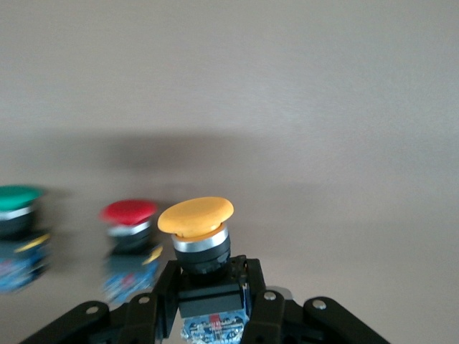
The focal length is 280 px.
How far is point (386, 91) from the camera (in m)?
0.232
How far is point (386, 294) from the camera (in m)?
0.266
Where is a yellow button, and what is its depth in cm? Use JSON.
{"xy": [193, 218], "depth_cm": 14.5}
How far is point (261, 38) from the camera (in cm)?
22.1
